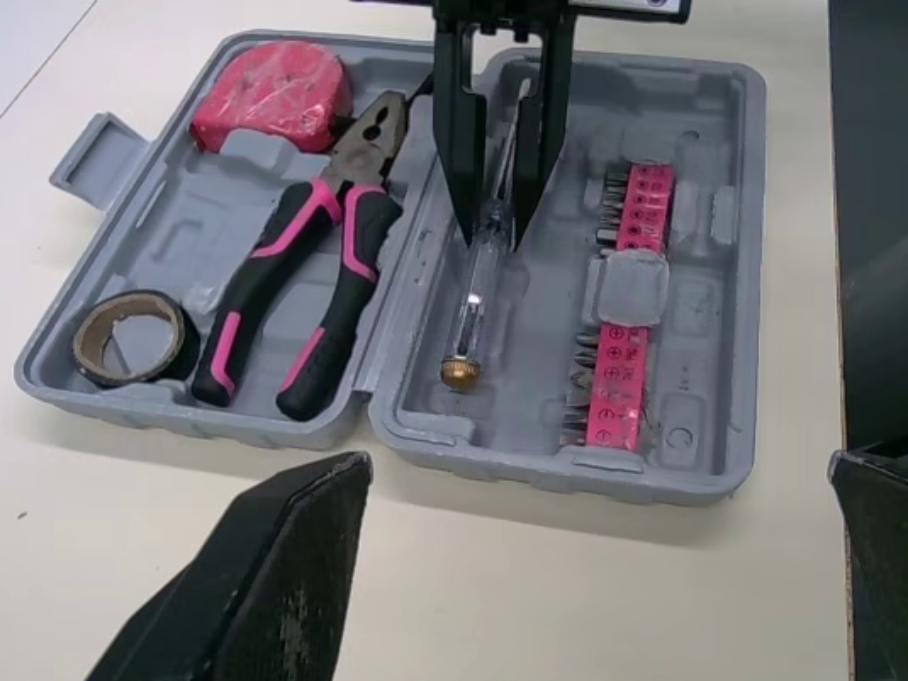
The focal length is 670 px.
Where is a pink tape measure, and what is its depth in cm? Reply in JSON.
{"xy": [265, 99], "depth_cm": 28.3}
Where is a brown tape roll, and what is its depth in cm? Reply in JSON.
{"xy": [133, 303], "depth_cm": 24.4}
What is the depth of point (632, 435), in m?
0.21
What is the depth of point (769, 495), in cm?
21.1
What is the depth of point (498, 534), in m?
0.21
